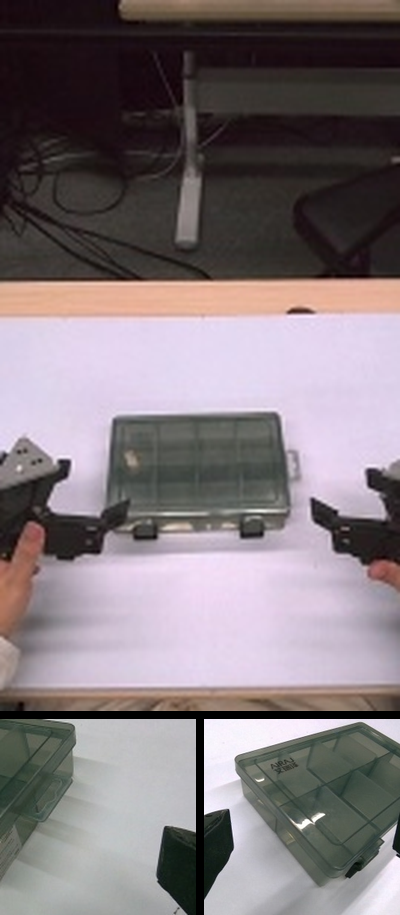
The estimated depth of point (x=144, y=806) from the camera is 20.9 centimetres.
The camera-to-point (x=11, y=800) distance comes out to 14.8 centimetres.
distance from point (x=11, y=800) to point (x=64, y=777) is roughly 4.5 centimetres
